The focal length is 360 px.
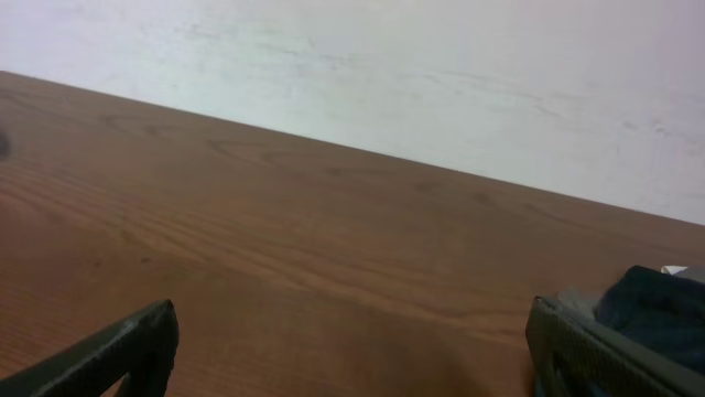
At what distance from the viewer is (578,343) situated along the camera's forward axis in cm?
7.5

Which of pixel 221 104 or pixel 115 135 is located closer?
pixel 115 135

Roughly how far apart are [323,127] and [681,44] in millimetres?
505

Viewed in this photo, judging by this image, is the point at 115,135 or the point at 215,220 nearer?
the point at 215,220

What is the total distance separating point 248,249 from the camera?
1.185 feet

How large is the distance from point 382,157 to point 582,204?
325 mm

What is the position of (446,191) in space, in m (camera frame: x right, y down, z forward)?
(0.145, -0.009, 0.533)

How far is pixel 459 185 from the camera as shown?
1.818ft

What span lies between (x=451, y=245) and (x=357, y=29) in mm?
345

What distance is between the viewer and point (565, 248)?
446 millimetres

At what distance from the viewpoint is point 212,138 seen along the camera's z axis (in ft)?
1.88

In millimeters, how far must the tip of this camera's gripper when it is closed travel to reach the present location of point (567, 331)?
51

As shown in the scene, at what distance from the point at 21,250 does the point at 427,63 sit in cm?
52.7

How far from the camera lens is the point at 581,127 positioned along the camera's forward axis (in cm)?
52.8

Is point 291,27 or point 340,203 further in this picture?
point 291,27

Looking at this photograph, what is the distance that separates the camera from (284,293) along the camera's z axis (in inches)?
12.57

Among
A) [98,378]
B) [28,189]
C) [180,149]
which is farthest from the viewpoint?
[180,149]

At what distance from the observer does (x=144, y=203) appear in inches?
15.81

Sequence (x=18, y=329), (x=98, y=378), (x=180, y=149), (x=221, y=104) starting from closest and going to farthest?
(x=98, y=378), (x=18, y=329), (x=180, y=149), (x=221, y=104)

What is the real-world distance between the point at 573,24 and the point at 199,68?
57.8 centimetres

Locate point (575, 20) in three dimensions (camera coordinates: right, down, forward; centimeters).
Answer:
(30.0, -23.4, 46.8)

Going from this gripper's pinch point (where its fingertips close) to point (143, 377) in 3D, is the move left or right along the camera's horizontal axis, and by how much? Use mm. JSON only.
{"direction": "left", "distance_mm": 48}

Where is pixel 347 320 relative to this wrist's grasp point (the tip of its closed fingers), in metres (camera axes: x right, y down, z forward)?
(-0.001, 0.070, 0.209)

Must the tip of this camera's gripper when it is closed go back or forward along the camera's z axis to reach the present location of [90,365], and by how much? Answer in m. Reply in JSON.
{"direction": "back", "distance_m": 0.030}

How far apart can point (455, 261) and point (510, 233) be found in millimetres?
114

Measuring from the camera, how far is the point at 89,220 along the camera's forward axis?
365mm

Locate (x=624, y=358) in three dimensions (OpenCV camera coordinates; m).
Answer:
(0.049, 0.029, 0.063)
